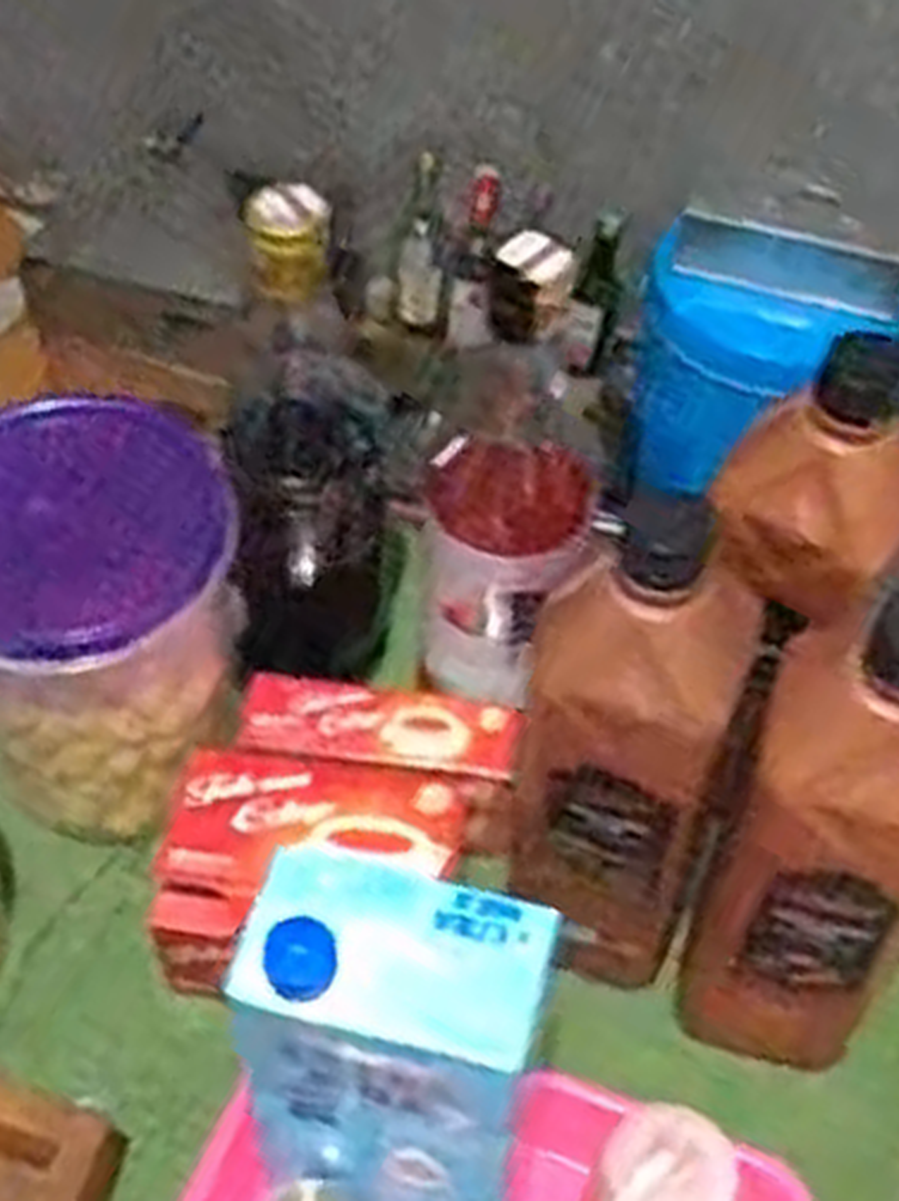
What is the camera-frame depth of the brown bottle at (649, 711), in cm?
61.0
